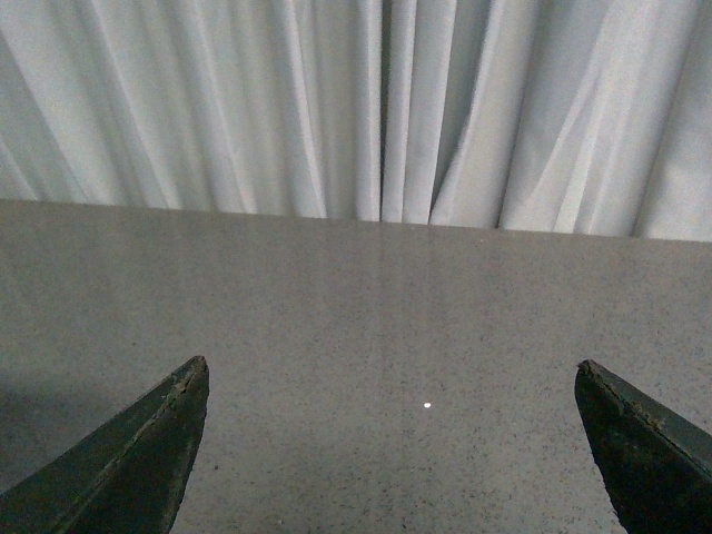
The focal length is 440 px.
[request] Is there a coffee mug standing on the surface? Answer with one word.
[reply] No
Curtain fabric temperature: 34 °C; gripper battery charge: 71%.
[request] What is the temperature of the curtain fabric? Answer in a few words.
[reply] 34 °C
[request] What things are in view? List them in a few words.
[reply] White curtain, speckled surface, two dark gripper fingers
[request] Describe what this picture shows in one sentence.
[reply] A bare, speckled grey-brown surface stretches toward a pleated white curtain, with two dark gripper fingers at the lower corners.
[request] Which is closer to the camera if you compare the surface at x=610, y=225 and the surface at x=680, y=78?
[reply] The surface at x=680, y=78.
